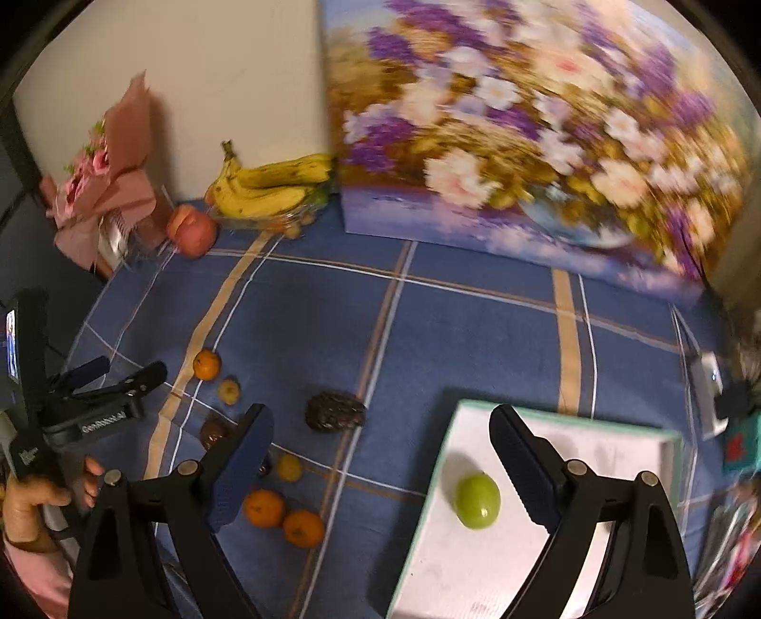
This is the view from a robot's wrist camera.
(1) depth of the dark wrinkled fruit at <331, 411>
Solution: Its depth is about 25.3 centimeters.
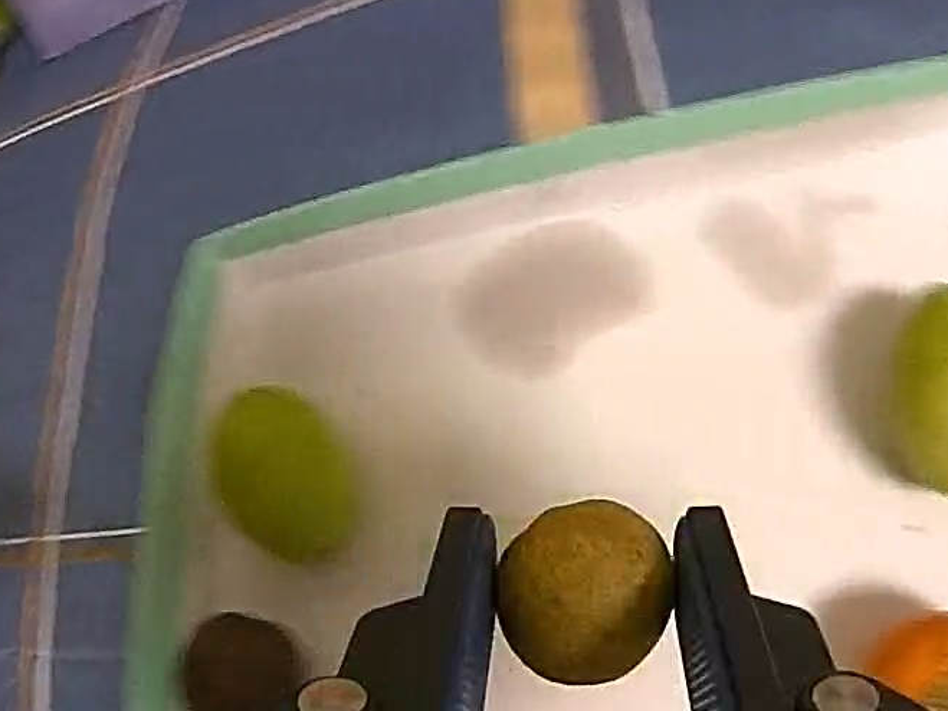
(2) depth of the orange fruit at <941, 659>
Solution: Its depth is about 15.9 centimeters.
